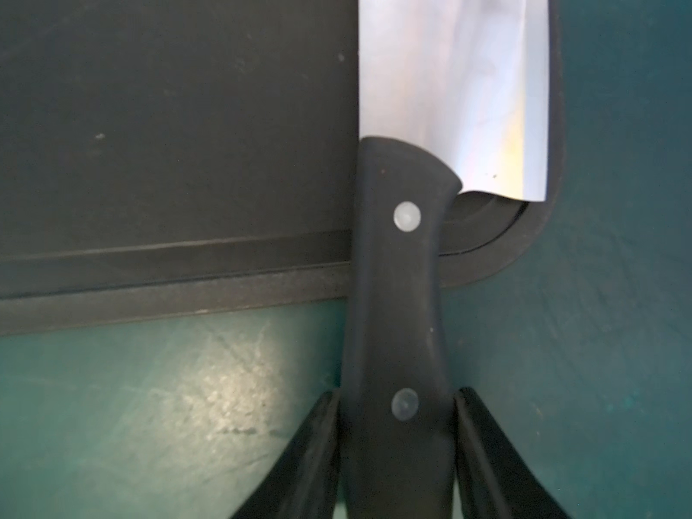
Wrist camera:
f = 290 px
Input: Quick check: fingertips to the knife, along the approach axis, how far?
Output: approx. 5.1 centimeters
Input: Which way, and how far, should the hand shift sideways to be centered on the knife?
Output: right by 2.0 centimeters
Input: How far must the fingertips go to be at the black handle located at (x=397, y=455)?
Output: approx. 1.8 centimeters
